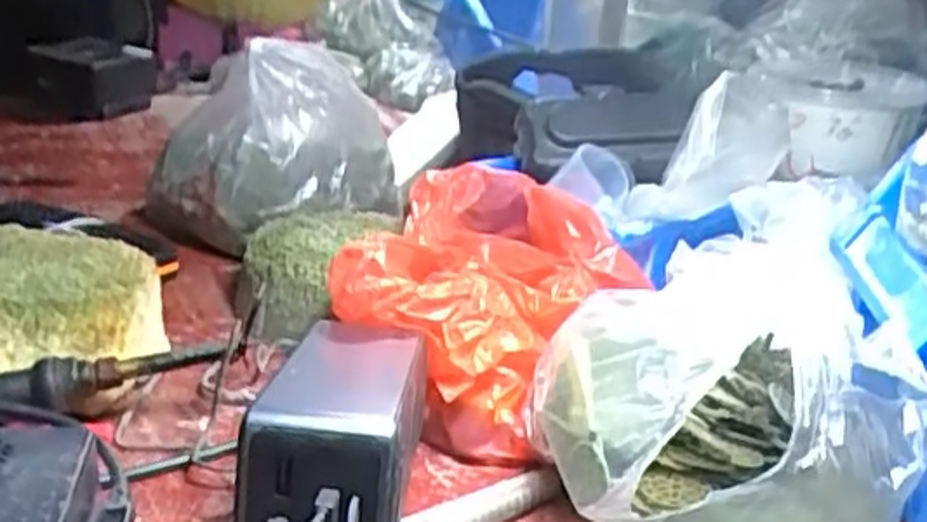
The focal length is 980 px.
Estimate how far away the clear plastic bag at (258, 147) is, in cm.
56.4
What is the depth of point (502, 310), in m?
0.430
